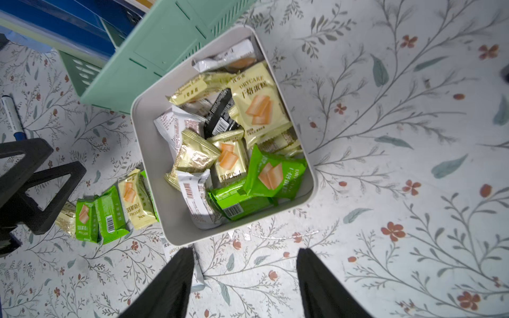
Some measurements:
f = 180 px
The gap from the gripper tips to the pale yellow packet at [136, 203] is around 25.9 cm.
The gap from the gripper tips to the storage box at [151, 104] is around 23.6 cm.
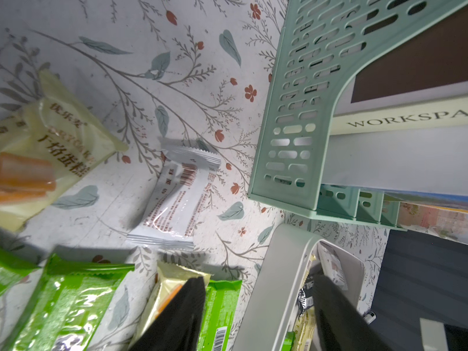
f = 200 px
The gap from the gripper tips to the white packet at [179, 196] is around 9.3 cm.
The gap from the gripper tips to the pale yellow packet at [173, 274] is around 10.4 cm.
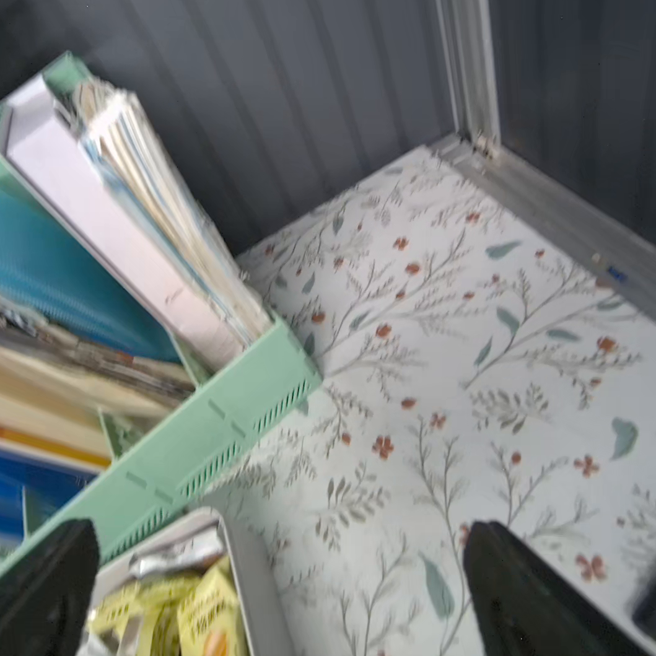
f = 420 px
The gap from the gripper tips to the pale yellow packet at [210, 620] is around 21.2 cm.
